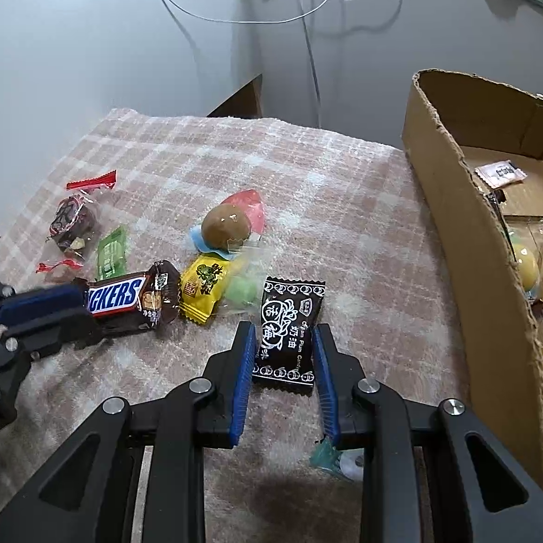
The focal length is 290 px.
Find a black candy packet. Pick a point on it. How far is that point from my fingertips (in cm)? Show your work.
Where the fingertips would meet: at (283, 337), depth ≈ 12.9 cm
Black candy packet: at (290, 306), depth ≈ 12.4 cm
Ahead = object depth - fingertip depth = 12.4 - 12.9 = -0.5 cm
Right of the fingertips ≈ 0.3 cm
Down from the fingertips ≈ -1.6 cm
Total distance = sqrt(ahead^2 + right^2 + down^2) = sqrt((-0.5)^2 + 0.3^2 + (-1.6)^2) = 1.7 cm
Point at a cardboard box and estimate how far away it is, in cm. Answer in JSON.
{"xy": [462, 121], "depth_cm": 16.7}
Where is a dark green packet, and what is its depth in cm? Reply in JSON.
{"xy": [112, 249], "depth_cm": 16.8}
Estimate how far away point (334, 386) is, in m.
0.079
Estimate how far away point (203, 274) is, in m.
0.143
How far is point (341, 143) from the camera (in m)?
0.200
